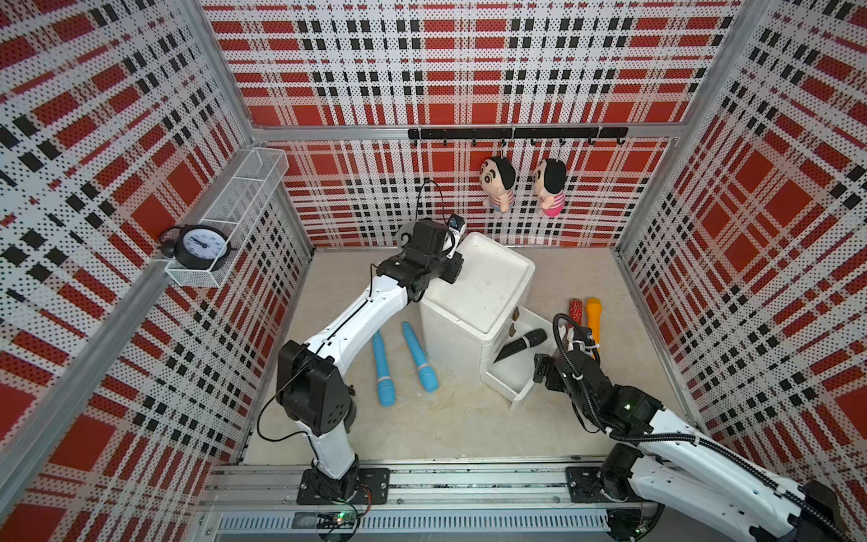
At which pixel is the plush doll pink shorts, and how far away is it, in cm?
(550, 175), 94.4 cm
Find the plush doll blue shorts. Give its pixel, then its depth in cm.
(497, 177), 93.0 cm
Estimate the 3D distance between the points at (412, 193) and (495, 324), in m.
0.580
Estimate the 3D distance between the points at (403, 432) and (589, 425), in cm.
47.3
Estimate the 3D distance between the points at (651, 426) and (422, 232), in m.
0.497
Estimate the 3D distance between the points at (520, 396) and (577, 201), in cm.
70.2
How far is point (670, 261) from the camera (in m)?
1.013
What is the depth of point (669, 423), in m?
0.520
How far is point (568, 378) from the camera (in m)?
0.593
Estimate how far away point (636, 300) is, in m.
1.113
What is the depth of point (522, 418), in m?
0.857
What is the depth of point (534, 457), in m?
0.798
